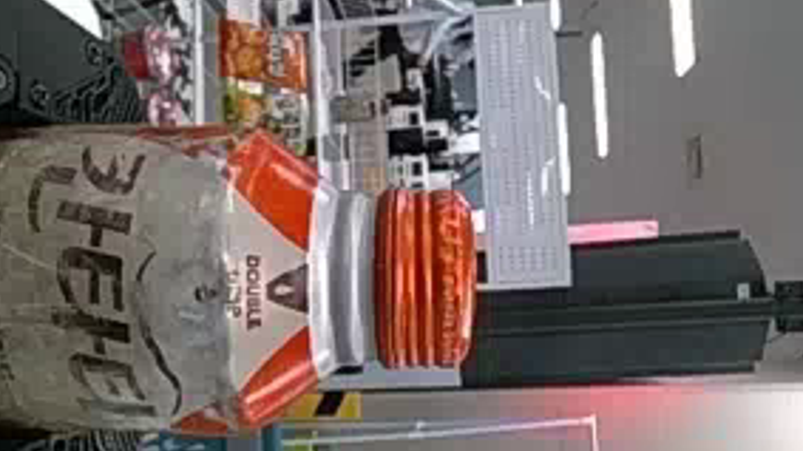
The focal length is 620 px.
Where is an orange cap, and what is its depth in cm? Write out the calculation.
Position in the image: (421, 219)
Opposite edges: (425, 194), (425, 364)
Size in pixels = 364 - 194 = 170 px
True size: about 3.6 cm
Distance = focal length * true size / size in pixels = 620 * 3.6 / 170 = 13.1 cm
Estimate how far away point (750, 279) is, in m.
1.397
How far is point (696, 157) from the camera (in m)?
3.840
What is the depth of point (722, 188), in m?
3.506
